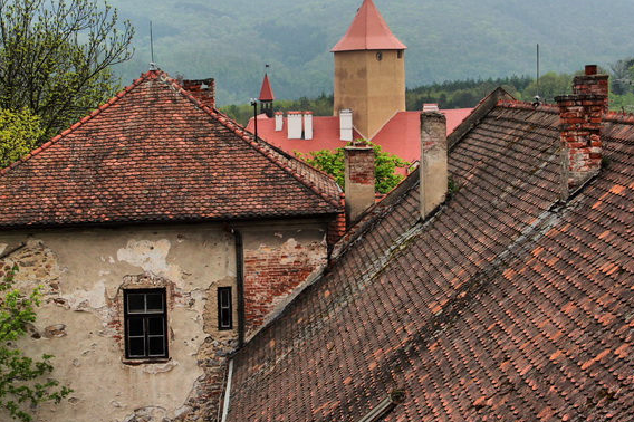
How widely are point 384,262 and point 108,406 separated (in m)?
5.65

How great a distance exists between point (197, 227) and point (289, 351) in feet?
11.1

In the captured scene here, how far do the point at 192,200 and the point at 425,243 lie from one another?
4.36 m

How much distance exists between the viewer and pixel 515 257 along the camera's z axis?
33.5 feet

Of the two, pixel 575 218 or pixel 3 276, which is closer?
pixel 575 218

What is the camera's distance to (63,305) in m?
15.8

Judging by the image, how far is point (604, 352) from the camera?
23.2 ft

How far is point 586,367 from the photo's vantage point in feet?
23.2

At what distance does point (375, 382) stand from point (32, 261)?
26.5ft

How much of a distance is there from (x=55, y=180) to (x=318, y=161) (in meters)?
22.3

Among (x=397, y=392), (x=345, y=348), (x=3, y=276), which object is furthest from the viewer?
(x=3, y=276)

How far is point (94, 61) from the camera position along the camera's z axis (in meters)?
29.0

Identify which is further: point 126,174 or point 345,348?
point 126,174

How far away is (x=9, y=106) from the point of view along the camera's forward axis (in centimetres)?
2760

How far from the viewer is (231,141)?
16.5 meters

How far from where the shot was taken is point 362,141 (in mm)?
20346

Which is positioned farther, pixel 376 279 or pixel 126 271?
pixel 126 271

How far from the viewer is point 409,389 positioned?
924cm

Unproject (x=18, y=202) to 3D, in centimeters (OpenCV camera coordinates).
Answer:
(-513, -14, 1549)

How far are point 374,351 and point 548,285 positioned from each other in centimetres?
258

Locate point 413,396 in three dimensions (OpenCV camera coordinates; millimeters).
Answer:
(946, 1823, 9014)

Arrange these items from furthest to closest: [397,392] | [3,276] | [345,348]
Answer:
[3,276] > [345,348] > [397,392]

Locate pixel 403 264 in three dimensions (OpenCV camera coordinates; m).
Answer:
(1.25, 0.77, 13.29)
